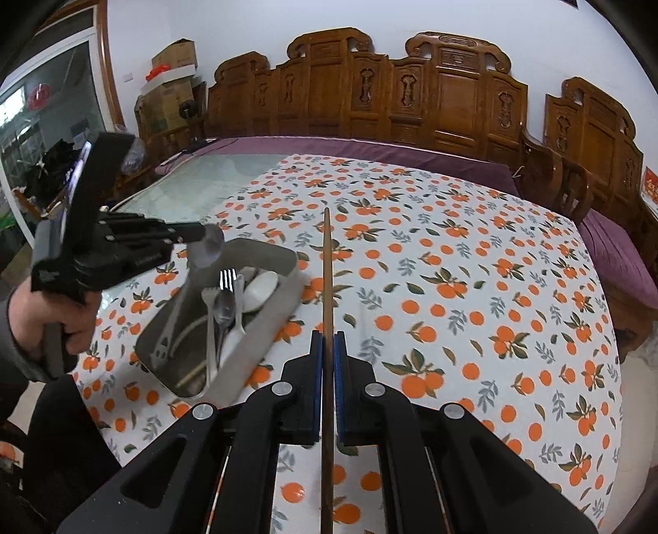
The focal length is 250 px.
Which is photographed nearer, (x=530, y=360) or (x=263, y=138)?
(x=530, y=360)

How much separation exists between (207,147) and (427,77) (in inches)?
56.06

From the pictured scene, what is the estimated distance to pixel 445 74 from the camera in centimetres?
80.6

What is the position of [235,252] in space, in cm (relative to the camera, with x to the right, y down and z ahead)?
(-13.0, -3.5, 34.1)

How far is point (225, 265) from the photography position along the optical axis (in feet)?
1.11

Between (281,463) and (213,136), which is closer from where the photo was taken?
(281,463)

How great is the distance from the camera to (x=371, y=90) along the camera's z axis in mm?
1021

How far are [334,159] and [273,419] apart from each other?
699mm

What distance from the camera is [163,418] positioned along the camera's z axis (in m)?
0.21

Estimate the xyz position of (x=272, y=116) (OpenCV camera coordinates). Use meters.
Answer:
(-0.346, -1.014, 1.338)

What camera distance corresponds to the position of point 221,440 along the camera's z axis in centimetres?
6.2

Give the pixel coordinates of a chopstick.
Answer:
(326, 263)

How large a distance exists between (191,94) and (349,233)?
80.82 inches

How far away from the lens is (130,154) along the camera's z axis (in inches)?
50.24

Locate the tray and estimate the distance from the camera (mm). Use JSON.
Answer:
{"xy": [283, 296], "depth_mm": 271}

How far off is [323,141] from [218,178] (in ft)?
2.33

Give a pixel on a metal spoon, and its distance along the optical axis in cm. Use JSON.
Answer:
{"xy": [210, 247], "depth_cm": 25.3}

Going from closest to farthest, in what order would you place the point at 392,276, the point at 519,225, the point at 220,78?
the point at 392,276, the point at 519,225, the point at 220,78

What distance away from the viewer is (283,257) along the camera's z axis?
31.8cm

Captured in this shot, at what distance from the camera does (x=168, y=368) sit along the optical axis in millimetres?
253
